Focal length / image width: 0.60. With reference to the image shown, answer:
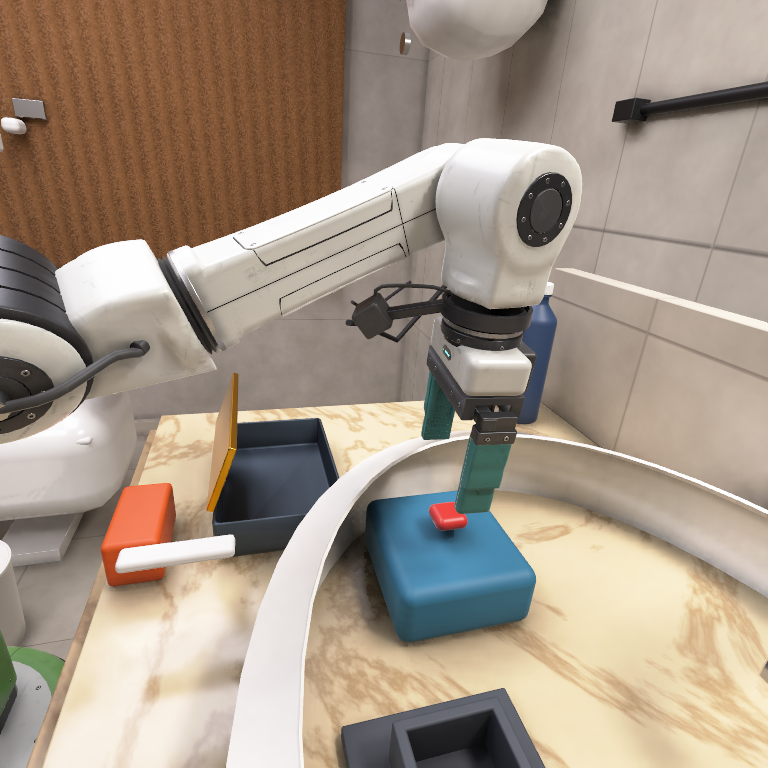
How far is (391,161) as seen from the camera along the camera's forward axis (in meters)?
2.276

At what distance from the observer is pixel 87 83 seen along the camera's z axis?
1.814m

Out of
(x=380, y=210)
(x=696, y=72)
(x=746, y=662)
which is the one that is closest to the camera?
(x=380, y=210)

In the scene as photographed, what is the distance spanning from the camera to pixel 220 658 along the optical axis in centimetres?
39.0

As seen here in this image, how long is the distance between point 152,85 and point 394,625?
2212 mm

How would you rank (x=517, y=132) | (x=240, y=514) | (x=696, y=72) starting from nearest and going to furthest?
(x=240, y=514)
(x=696, y=72)
(x=517, y=132)

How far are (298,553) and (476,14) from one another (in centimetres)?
135.8

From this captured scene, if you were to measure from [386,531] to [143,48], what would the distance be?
2178 millimetres

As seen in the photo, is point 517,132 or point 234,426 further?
point 517,132

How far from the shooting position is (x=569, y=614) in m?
0.453

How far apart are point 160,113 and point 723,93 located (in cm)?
193.5

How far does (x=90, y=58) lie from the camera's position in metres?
1.788

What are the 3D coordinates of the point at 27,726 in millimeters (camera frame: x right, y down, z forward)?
(-524, 504, 697)

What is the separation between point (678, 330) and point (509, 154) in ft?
1.476

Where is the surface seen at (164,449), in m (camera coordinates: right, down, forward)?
(-0.313, 0.094, 0.677)

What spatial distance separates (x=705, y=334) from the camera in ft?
1.896

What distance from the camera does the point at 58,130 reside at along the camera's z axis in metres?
1.846

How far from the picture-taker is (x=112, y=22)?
1.765 metres

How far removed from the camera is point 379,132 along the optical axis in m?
2.213

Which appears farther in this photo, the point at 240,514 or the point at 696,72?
the point at 696,72

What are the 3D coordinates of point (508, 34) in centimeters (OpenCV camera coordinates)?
(32.6, -91.5, 124.1)

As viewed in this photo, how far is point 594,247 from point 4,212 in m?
2.198

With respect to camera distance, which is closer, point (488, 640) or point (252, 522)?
point (488, 640)
